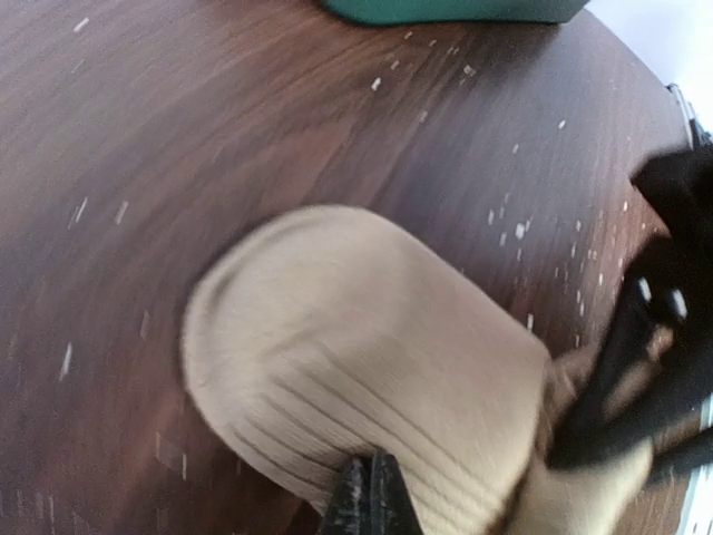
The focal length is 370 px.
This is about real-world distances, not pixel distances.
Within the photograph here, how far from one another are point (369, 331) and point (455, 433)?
0.130 ft

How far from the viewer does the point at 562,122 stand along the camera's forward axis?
0.198m

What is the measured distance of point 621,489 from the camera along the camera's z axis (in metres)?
0.076

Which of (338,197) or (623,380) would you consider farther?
(338,197)

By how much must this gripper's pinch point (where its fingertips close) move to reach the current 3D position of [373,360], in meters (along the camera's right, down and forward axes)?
(0.001, -0.030, 0.008)

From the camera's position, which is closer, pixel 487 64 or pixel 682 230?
pixel 682 230

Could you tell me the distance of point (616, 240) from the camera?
17.6 centimetres

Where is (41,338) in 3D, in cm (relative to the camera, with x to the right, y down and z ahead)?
(-9.5, 1.8, 8.0)

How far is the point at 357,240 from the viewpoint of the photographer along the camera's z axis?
0.375ft

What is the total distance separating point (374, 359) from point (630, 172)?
234 millimetres

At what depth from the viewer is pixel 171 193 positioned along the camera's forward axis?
10.8 centimetres

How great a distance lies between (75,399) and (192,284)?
49 millimetres

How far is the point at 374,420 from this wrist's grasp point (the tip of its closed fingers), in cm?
1.4

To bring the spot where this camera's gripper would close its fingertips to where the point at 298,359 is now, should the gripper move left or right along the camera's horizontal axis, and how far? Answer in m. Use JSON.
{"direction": "left", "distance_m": 0.019}

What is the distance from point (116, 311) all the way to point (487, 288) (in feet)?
0.408

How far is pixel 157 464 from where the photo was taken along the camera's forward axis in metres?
0.082

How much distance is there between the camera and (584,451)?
0.085m

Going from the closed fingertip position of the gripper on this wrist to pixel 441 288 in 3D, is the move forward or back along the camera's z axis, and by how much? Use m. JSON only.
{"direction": "forward", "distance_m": 0.023}

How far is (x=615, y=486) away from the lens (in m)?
0.077

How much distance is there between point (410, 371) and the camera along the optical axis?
0.104 meters

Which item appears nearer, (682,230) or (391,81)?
(682,230)

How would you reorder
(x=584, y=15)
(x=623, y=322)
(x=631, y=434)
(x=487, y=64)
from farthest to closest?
1. (x=584, y=15)
2. (x=487, y=64)
3. (x=623, y=322)
4. (x=631, y=434)

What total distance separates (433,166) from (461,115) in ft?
0.138

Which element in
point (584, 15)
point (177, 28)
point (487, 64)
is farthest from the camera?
point (584, 15)

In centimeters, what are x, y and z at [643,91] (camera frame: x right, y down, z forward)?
(30.9, -20.7, 30.4)

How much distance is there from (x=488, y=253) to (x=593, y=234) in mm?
77

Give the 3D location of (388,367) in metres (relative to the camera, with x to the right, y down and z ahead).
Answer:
(0.006, 0.025, 0.102)
